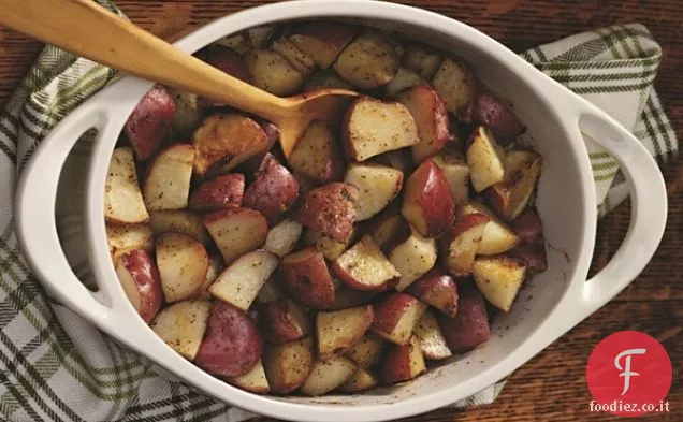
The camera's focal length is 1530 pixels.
Prompt: Hey, how wide's the browned potato piece at [227, 143]? (Unit: cm)
Response: 3.6 centimetres

Prompt: Please tell me the depth of the browned potato piece at [227, 143] as seen from the camera. (Unit: cm)
Response: 77.0 centimetres

Prompt: Tell me the distance from the viewpoint to the dish handle at [640, 203]. (Unit: cm)
Response: 82.1 centimetres

Prompt: What would a ruler say the red potato skin at [150, 121] is, lengthwise? (Unit: cm)
Response: 3.8 centimetres

Prompt: What's the end-to-end length of the potato cube with red skin at [426, 120]? (Unit: cm)
Response: 3.8 centimetres

Prompt: How far apart, point to point, are the potato cube with red skin at [426, 120] and the dish handle at [640, 203]? (Unit: cm)
Response: 12.5 centimetres

